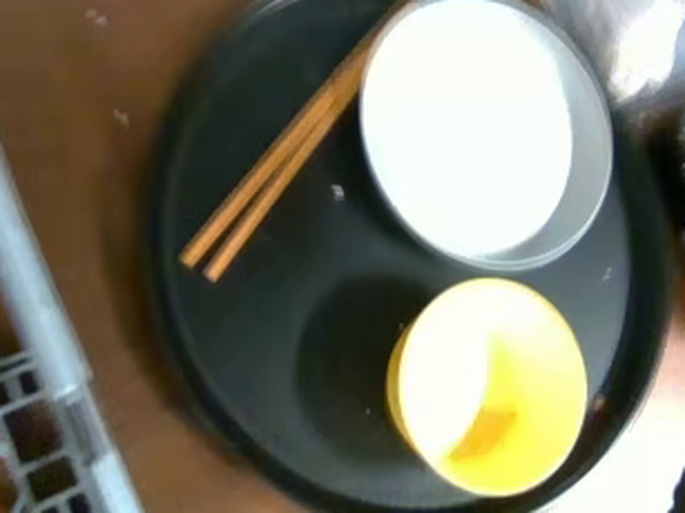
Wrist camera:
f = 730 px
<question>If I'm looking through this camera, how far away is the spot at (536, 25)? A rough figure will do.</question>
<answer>Roughly 50 centimeters</answer>
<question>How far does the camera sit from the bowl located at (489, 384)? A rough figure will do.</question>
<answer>Roughly 47 centimeters</answer>
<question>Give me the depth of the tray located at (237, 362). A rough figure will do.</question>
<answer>Roughly 42 centimeters</answer>
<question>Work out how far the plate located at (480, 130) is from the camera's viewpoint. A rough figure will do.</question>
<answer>Roughly 50 centimeters</answer>
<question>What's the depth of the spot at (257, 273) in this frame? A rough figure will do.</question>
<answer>Roughly 43 centimeters</answer>
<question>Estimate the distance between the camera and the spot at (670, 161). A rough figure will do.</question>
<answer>Roughly 53 centimeters</answer>
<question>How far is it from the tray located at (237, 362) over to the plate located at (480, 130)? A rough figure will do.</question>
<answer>Roughly 23 centimeters</answer>
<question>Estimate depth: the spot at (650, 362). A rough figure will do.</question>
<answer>Roughly 49 centimeters</answer>
